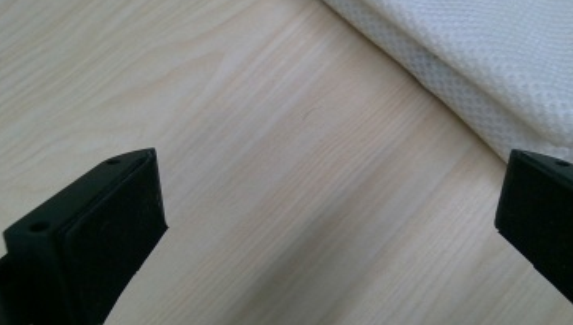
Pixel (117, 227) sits 7.2 cm from the camera.
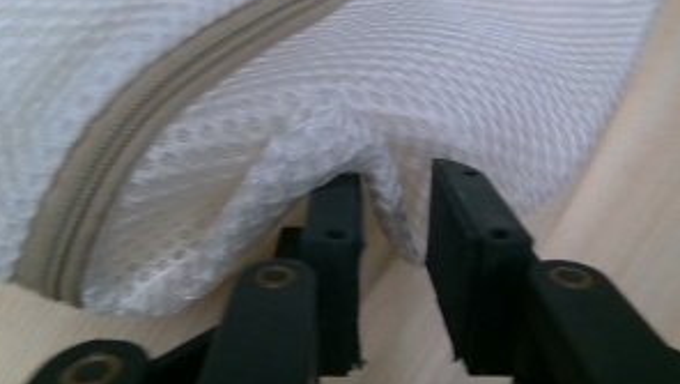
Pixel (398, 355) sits 13.0 cm from the camera.
